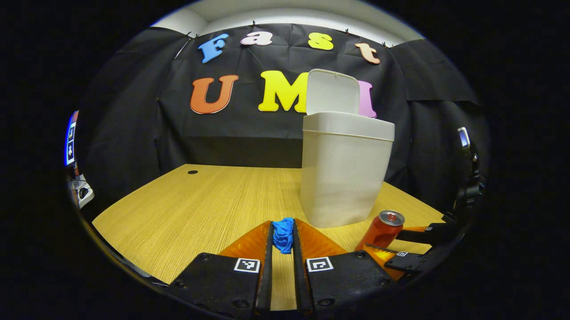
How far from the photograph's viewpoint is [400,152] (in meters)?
0.725

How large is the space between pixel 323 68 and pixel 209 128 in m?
0.807

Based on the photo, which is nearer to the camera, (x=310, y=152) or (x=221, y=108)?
(x=310, y=152)

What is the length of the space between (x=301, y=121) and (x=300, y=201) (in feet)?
1.688

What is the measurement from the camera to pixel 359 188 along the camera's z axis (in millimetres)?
259

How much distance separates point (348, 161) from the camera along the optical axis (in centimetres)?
23.9

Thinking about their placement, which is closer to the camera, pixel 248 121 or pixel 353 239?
pixel 353 239

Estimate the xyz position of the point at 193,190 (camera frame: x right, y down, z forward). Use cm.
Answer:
(-31.4, 10.5, 41.7)

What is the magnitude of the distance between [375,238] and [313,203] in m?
0.156

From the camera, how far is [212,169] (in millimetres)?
661

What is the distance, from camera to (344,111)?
0.398 metres

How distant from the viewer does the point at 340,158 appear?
0.237 m

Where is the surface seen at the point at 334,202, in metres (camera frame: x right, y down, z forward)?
(0.105, 0.090, 0.266)

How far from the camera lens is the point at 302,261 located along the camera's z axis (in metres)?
0.070

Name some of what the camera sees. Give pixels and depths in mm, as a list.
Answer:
- table (177,209): 291 mm
- crumpled paper (282,235): 119 mm

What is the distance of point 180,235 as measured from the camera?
0.204 meters

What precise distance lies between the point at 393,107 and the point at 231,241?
45.16 inches

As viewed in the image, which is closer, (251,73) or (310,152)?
(310,152)
